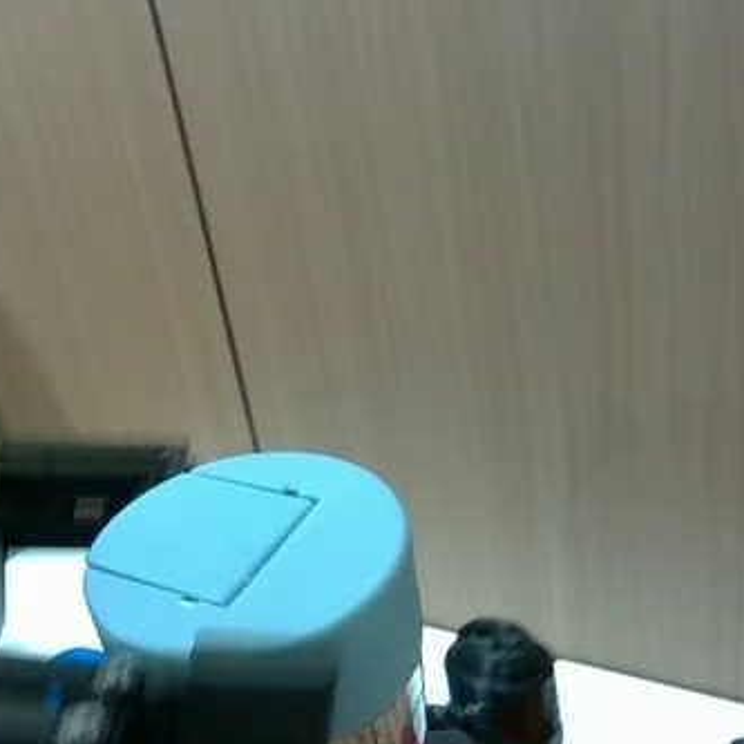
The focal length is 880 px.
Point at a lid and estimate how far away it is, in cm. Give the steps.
Position in the image: (280, 552)
Edge pixels: (109, 527), (420, 623)
Span in pixels = √((420 - 109)² + (623 - 527)²) = 325 px
Real span ≈ 4.7 cm
Distance from the camera = focal length · real span / span in pixels = 880 · 4.7 / 325 = 12.7 cm
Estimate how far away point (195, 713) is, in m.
0.10
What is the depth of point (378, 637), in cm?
11.2
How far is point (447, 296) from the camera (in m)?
0.49
